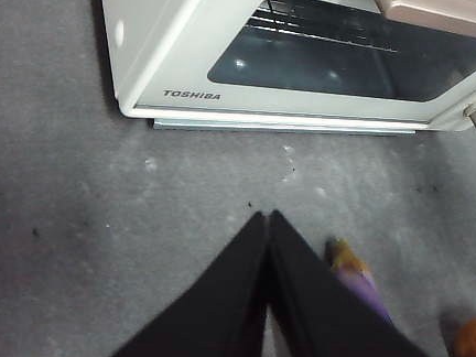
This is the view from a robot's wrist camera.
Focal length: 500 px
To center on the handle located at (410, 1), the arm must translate right.
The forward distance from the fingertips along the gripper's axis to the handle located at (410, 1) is 14.7 centimetres.
